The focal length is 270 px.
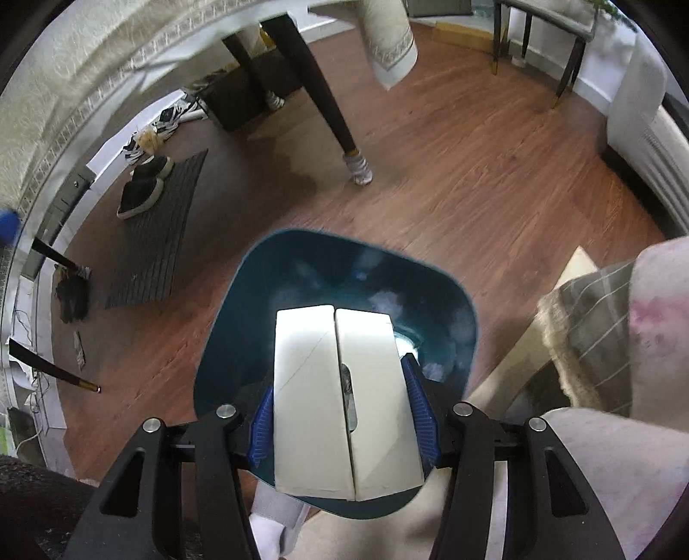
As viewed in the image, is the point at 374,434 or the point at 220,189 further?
the point at 220,189

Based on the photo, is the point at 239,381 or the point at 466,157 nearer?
the point at 239,381

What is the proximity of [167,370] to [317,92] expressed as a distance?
2.274 feet

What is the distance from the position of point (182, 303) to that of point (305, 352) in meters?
0.63

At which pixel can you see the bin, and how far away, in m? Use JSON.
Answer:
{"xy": [241, 345], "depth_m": 0.276}

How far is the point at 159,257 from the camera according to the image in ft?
2.13

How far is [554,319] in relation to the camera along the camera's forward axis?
220mm

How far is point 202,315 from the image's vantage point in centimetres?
56.0

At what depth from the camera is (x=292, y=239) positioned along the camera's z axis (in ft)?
0.83

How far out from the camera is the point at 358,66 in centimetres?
82.0

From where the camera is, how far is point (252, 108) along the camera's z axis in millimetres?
748

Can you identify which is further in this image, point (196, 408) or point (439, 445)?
point (196, 408)

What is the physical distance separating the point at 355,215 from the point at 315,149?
27.0cm

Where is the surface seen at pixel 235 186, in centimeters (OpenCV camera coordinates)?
(-31.3, -30.0, 67.5)

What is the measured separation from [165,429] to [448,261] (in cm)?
52.4

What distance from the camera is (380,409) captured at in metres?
0.09

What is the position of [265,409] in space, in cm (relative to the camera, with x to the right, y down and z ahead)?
(-2.7, 4.0, 8.1)

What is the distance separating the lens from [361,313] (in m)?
0.11

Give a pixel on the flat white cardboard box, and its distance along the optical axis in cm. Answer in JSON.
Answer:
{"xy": [345, 401], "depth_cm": 8.9}
